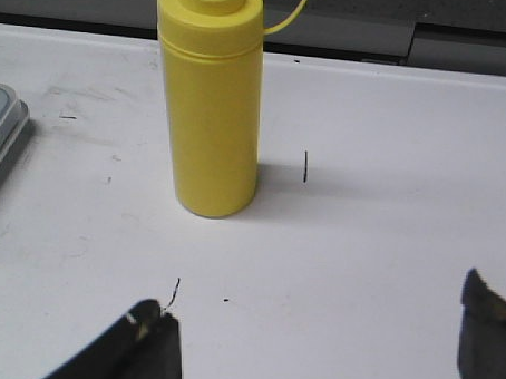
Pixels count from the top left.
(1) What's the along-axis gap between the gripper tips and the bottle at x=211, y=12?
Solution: 22 cm
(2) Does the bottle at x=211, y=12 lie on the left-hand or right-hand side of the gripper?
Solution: left
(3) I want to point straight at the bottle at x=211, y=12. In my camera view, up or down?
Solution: up
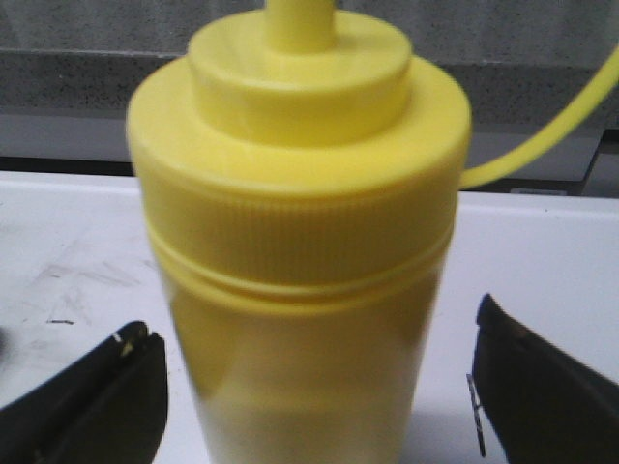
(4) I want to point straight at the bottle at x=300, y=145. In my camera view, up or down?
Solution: up
